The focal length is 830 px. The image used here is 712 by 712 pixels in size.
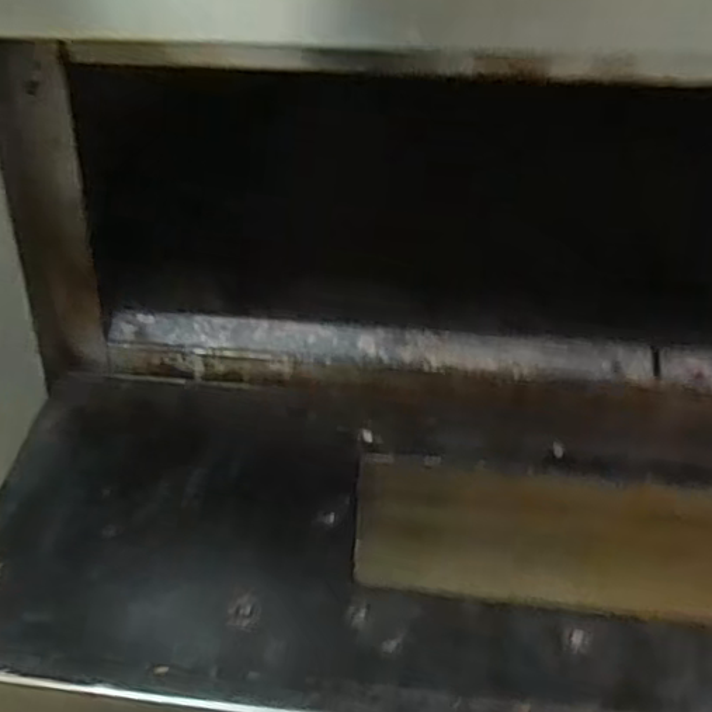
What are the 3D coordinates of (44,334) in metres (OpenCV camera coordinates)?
(-0.232, -0.015, 0.593)

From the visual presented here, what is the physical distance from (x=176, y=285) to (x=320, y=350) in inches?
5.56

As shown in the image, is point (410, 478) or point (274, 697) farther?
point (410, 478)

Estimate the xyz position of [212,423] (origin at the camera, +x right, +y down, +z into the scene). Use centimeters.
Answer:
(-10.2, 4.8, 57.9)

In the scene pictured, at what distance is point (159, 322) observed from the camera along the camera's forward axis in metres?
0.675

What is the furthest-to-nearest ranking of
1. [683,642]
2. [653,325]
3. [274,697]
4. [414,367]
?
[653,325], [414,367], [683,642], [274,697]

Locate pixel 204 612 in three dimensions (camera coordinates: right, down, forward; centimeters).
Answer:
(-8.8, 15.0, 46.8)

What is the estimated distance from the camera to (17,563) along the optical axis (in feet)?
1.584

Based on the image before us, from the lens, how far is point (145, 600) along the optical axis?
0.472 m

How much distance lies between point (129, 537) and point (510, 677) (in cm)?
23.9

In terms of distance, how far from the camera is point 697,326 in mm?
781

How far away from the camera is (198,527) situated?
51.6cm

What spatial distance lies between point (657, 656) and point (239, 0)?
0.812m

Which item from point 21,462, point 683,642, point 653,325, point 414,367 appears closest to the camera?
point 683,642

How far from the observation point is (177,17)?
96.6 cm

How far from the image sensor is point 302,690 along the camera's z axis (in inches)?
17.19

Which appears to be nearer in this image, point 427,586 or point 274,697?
point 274,697

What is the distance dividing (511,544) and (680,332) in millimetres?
333

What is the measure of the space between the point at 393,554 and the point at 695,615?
177 mm

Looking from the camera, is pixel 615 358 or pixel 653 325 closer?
pixel 615 358

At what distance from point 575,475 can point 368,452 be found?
0.142 metres

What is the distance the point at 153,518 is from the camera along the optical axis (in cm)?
51.8

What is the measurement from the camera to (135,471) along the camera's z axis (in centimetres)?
54.3
